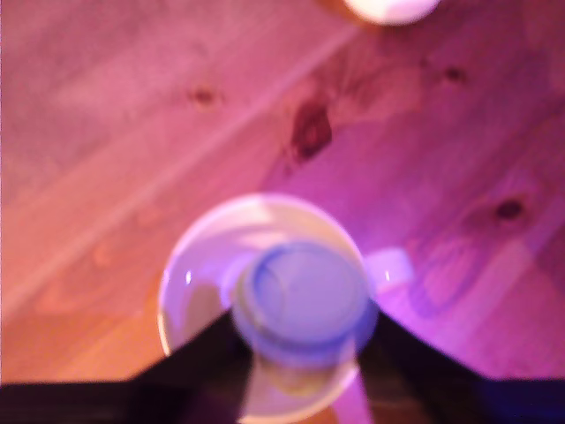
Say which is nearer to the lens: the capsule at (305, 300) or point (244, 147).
The capsule at (305, 300).
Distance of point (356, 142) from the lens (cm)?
Approx. 25.5 cm.
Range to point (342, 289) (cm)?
Approx. 8.6 cm.
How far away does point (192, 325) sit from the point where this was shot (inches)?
Approx. 6.3 in.
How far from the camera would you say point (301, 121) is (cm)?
Approx. 25.6 cm.
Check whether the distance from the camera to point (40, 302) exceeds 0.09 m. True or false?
True.
